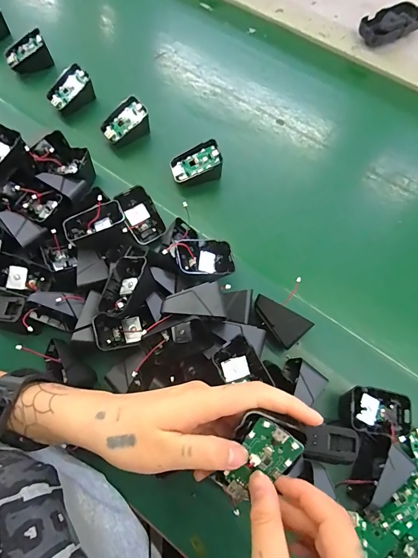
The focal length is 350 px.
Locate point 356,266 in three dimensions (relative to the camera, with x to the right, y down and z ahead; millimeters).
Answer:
(218, -16, 529)

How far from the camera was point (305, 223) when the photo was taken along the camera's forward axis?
534mm

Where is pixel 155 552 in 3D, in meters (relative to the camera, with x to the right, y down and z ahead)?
(-0.065, 0.329, 0.403)

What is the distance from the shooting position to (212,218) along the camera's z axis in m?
0.513

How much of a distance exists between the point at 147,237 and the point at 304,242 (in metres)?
0.234

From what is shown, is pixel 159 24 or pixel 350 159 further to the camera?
pixel 159 24

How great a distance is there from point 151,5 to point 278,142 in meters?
0.481

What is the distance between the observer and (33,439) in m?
0.276

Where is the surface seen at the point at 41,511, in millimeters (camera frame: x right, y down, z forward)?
(-112, 156, 225)

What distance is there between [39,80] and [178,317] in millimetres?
487

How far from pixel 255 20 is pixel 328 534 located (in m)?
0.727

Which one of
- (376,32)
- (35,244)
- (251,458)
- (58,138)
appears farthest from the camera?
(376,32)

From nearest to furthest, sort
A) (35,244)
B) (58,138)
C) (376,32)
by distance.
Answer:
(35,244) < (58,138) < (376,32)

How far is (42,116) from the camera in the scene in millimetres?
571

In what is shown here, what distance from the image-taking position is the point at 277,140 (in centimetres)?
54.2

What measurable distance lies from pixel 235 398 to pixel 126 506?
0.701 feet

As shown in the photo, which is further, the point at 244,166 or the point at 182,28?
the point at 182,28

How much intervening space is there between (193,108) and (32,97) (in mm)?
259

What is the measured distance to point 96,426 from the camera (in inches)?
9.21

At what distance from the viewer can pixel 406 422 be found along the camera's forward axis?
36.3 cm

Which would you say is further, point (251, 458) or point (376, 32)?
point (376, 32)

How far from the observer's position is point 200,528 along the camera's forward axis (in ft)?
1.120

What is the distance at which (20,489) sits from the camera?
0.731 ft
